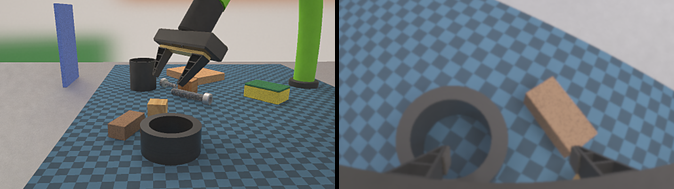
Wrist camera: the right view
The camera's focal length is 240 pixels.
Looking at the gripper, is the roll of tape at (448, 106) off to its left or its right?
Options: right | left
left
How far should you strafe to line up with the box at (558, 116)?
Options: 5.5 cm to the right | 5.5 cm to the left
5.5 cm to the right
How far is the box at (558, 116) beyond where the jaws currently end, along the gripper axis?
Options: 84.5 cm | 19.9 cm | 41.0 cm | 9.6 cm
9.6 cm
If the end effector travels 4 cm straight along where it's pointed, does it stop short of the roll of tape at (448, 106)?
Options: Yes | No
Yes
